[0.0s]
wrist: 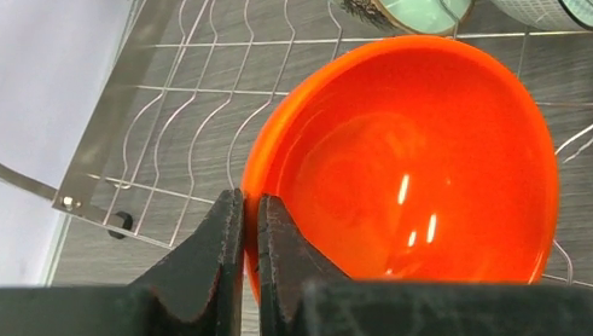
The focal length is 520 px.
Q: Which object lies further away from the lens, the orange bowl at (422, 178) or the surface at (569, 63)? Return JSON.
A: {"value": "surface at (569, 63)"}
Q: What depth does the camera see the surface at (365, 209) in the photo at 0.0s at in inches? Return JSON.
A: {"value_in": 8.3}
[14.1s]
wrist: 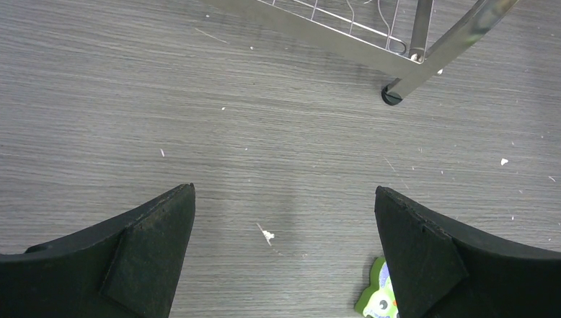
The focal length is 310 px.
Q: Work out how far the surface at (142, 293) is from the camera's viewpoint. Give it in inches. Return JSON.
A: {"value_in": 3.8}
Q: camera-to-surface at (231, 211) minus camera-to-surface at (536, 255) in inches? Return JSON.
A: {"value_in": 8.7}
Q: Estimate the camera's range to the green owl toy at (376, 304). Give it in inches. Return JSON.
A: {"value_in": 10.6}
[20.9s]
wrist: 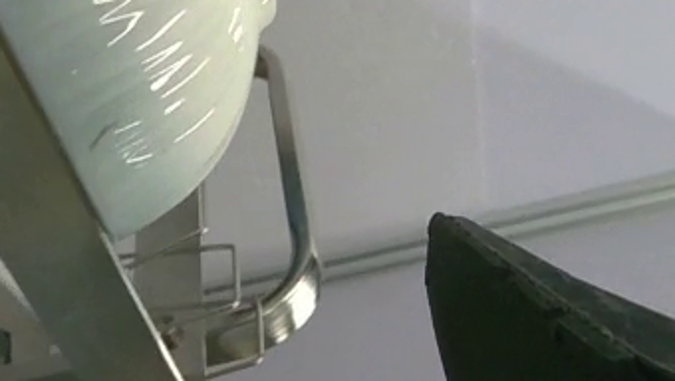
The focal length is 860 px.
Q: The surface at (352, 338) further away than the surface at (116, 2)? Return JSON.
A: {"value": true}
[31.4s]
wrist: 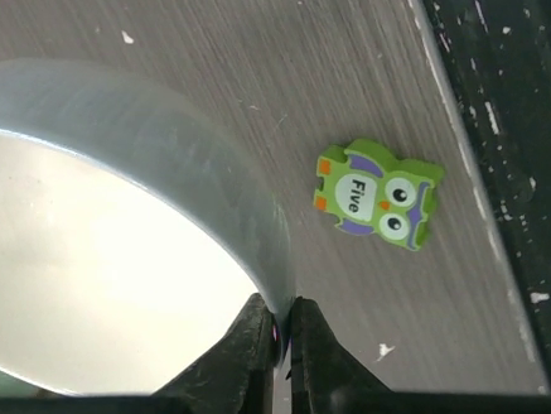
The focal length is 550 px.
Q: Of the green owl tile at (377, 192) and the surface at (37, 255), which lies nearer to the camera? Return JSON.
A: {"value": "surface at (37, 255)"}
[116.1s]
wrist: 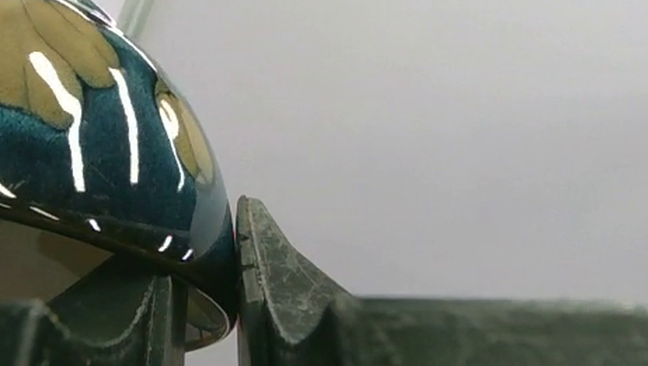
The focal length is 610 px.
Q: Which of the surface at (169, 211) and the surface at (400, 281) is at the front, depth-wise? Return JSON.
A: {"value": "surface at (169, 211)"}
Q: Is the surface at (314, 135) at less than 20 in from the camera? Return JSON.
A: {"value": false}
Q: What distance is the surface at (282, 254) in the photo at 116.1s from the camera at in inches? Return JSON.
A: {"value_in": 4.0}
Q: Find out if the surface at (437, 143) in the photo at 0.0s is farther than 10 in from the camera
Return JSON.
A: {"value": false}
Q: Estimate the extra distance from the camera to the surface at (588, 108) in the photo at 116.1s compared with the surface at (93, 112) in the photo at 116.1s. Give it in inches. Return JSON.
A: {"value_in": 28.0}
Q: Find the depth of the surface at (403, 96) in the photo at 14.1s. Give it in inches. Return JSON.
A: {"value_in": 12.8}
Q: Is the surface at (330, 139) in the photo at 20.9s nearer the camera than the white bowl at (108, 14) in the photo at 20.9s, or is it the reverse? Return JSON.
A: {"value": "white bowl at (108, 14) in the photo at 20.9s"}
